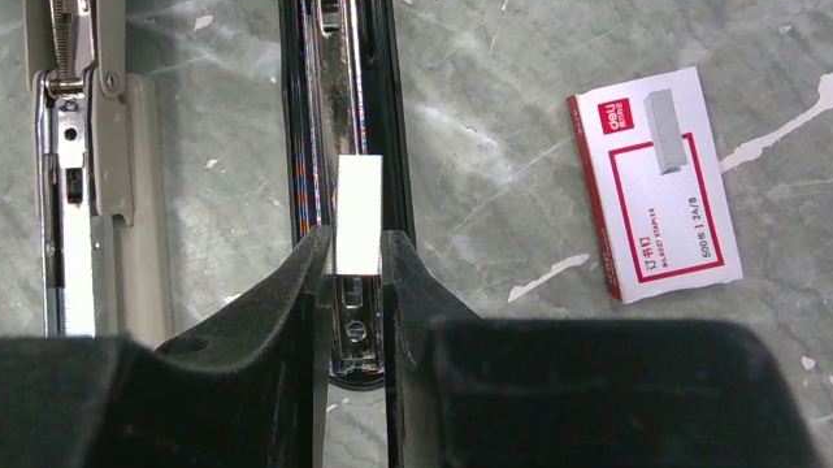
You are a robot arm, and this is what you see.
Width-wise, the small red-and-white box comes in at 4.0 centimetres.
From one end to the other, the small red-and-white box is roughly 6.7 centimetres.
